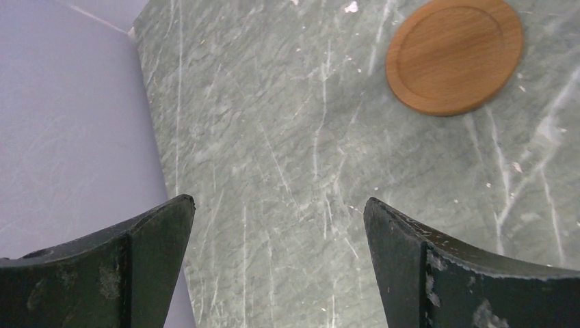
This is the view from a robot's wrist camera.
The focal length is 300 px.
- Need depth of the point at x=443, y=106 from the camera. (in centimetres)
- Depth: 21.3 cm.
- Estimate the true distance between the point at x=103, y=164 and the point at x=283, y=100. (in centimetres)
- About 26.4 cm, straight-line.
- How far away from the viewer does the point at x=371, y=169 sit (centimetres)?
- Somewhere near 24.9 cm.
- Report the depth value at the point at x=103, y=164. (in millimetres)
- Somewhere near 390 mm.
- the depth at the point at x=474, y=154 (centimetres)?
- Depth: 20.7 cm.
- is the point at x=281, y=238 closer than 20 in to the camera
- Yes
